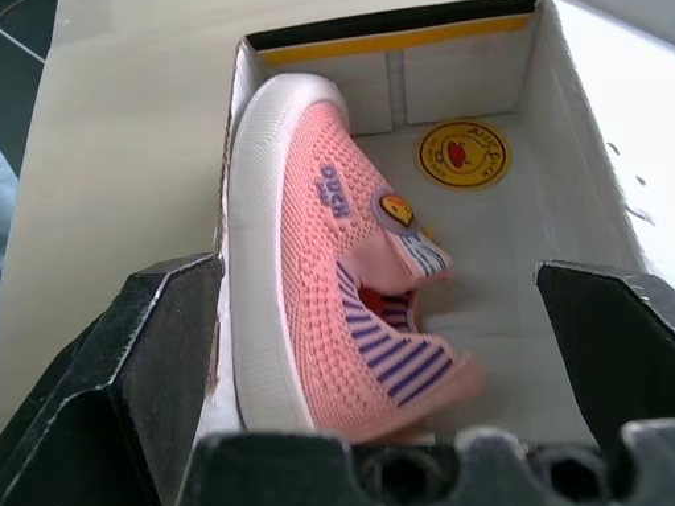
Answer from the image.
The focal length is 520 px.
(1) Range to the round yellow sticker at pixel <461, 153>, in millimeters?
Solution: 256 mm
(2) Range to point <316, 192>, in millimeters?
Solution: 196 mm
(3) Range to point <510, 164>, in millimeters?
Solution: 250 mm
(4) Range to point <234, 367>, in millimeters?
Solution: 160 mm
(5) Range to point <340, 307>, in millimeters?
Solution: 178 mm
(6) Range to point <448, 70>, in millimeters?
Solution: 236 mm
